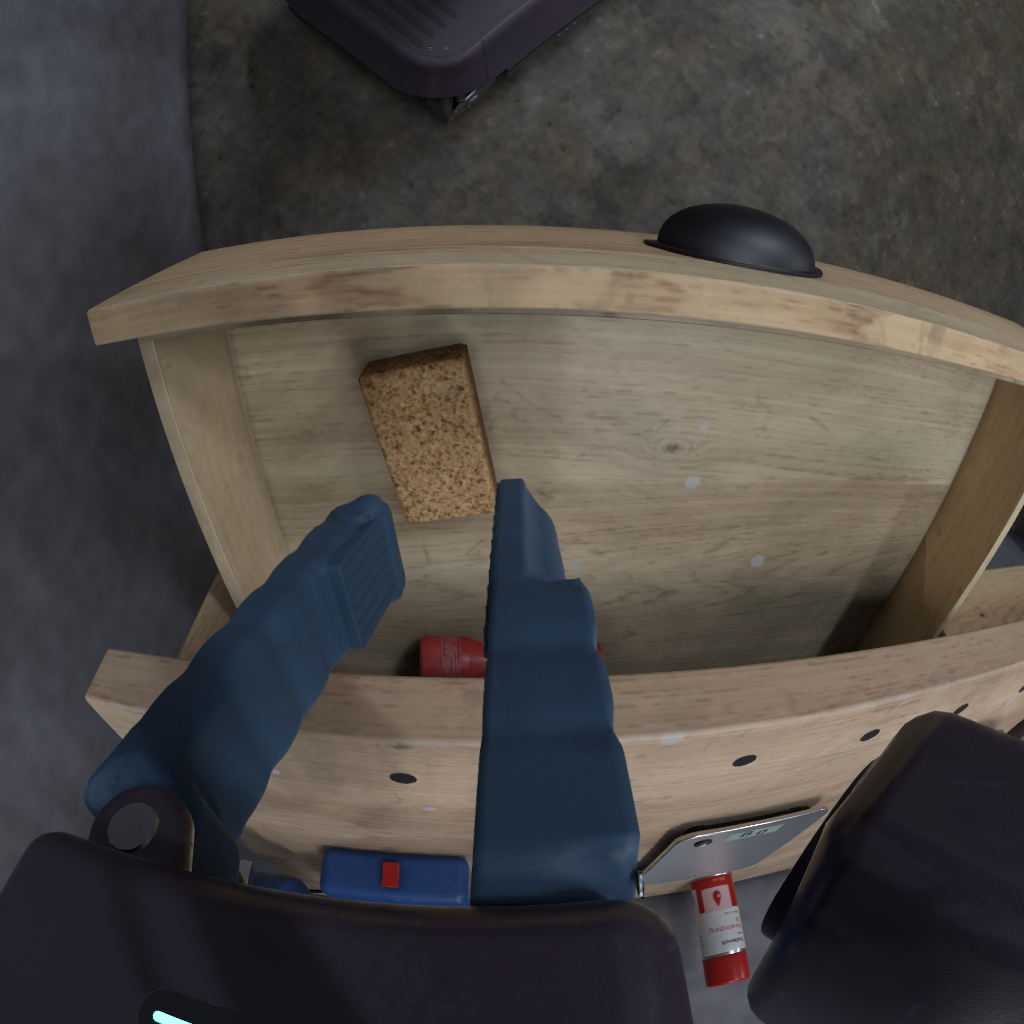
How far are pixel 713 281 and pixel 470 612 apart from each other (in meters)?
0.341

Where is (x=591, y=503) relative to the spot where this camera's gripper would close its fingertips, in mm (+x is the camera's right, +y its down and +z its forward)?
(62, -11, 185)

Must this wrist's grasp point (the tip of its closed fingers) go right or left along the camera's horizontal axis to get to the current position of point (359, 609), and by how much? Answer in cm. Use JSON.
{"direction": "left", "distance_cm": 4.2}

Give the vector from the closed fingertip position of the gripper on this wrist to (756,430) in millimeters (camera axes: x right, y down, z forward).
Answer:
(177, -62, 148)

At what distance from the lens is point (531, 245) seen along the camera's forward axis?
0.212 m

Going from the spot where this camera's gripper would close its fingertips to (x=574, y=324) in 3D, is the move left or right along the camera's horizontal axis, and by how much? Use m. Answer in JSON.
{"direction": "right", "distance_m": 0.041}

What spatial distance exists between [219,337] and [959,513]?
606mm

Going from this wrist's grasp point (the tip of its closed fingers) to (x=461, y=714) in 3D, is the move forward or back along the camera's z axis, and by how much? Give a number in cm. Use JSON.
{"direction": "forward", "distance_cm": 10.8}

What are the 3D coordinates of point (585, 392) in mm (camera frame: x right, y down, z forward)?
(46, -75, 324)

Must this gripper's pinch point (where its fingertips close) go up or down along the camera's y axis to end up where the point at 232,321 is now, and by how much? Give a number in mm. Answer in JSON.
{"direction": "up", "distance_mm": 82}

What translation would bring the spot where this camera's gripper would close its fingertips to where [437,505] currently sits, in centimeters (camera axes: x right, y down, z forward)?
(-4.4, -0.9, 14.7)

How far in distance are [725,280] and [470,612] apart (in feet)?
1.125

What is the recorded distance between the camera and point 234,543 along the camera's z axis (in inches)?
12.29

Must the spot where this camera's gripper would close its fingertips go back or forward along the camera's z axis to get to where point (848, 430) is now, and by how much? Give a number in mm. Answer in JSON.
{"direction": "forward", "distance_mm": 147}

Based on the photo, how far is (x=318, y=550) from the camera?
15.2 centimetres

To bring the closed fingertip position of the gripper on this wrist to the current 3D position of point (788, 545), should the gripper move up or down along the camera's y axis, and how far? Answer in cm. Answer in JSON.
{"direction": "down", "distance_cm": 2.4}

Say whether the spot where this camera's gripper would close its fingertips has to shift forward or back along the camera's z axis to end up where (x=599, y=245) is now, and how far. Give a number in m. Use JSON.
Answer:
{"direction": "forward", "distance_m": 0.027}

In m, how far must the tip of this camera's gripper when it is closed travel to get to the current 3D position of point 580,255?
0.114

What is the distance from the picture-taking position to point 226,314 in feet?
0.596

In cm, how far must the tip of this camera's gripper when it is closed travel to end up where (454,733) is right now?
16.1
